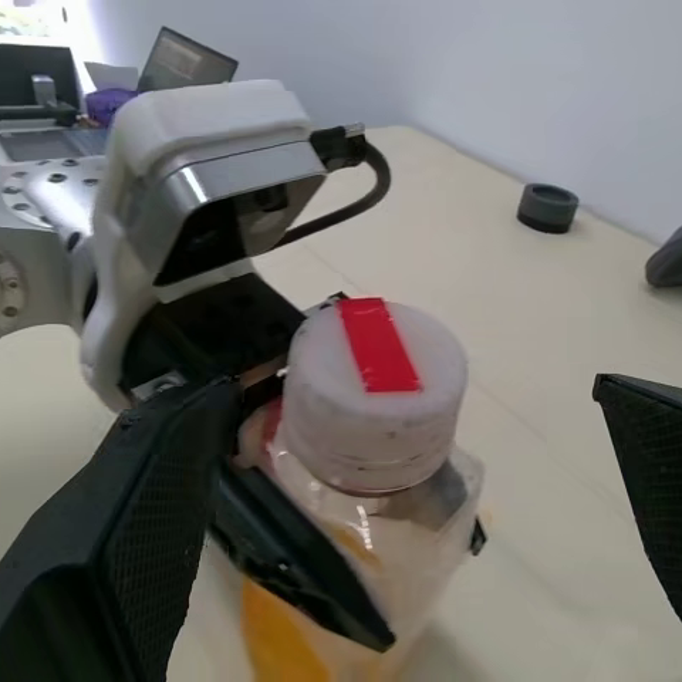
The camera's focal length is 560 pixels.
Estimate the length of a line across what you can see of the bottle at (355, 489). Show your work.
True span ~ 4.6 cm
Opposite edges: (284, 491), (478, 488)
Apparent span = sqrt((478 - 284)**2 + (491 - 488)**2) = 194 px
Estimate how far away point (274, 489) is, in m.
0.126
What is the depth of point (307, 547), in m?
0.120
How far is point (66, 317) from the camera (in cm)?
22.2
